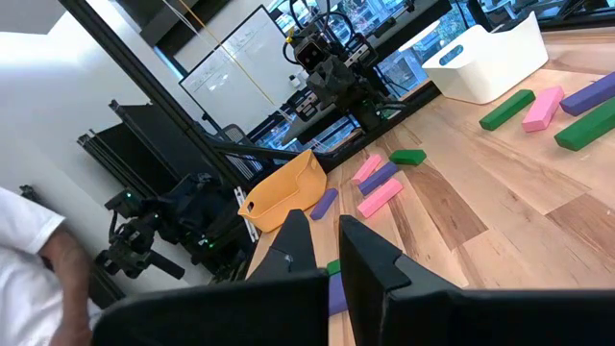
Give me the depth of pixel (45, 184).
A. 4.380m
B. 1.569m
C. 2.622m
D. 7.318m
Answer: C
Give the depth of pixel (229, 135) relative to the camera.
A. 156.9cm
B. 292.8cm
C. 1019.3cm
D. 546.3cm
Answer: B
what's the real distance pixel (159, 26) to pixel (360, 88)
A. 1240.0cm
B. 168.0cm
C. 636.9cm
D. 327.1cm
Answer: D
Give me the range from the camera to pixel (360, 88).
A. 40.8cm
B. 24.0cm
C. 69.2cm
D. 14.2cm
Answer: C
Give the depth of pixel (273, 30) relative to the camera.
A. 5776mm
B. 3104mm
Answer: B
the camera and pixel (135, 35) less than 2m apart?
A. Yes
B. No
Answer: B
